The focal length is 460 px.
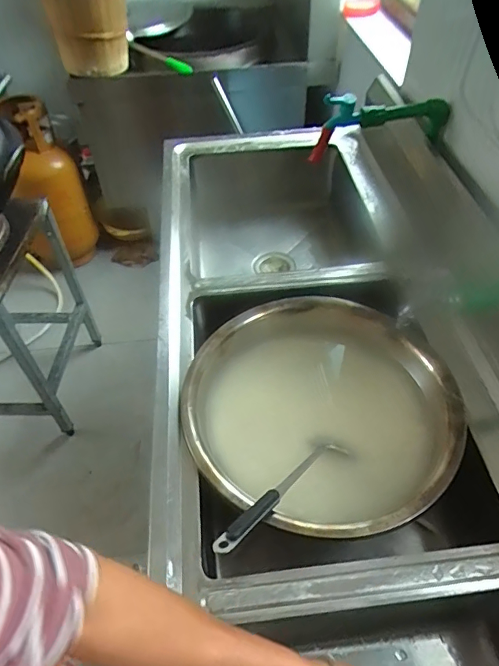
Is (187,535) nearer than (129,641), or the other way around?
(129,641)

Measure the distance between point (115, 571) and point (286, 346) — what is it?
50.8 cm

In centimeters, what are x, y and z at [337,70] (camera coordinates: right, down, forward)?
(28.3, -84.0, 148.0)

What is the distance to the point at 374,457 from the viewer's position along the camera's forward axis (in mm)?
695

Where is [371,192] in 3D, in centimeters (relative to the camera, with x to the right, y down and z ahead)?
(28.9, -33.1, 109.2)

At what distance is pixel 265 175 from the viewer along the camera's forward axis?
122.7 cm

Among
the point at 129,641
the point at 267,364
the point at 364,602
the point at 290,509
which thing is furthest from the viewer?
the point at 267,364

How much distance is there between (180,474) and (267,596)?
0.613 feet

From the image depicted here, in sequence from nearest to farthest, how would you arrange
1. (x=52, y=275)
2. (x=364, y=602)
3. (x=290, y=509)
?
(x=364, y=602), (x=290, y=509), (x=52, y=275)

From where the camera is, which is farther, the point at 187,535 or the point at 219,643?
the point at 187,535

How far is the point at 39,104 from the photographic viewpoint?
1.526 metres

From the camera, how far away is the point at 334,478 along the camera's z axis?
0.669 m

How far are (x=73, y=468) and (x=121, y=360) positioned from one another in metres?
0.386

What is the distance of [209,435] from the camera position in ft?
2.235

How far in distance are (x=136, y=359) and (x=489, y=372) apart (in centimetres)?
114.7

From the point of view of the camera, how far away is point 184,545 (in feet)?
1.870

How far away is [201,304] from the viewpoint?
33.47 inches

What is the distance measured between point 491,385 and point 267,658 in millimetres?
511

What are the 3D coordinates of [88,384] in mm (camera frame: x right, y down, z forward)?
(-525, 169, 1510)

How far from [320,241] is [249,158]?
0.920 ft

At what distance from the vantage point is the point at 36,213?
3.998 feet

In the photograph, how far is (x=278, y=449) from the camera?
69.1cm

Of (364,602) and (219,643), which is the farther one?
(364,602)
